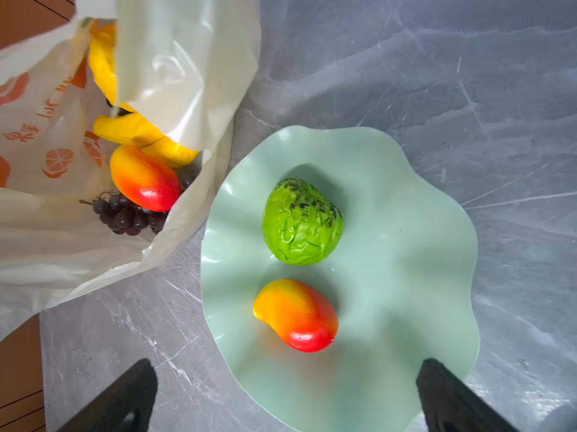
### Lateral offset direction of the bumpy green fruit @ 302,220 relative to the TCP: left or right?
right

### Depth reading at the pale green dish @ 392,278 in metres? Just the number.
0.226

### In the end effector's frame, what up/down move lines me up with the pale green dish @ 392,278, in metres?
down 0.054

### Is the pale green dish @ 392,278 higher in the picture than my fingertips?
yep

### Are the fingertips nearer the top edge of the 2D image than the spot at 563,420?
yep

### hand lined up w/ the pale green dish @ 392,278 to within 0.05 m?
nope

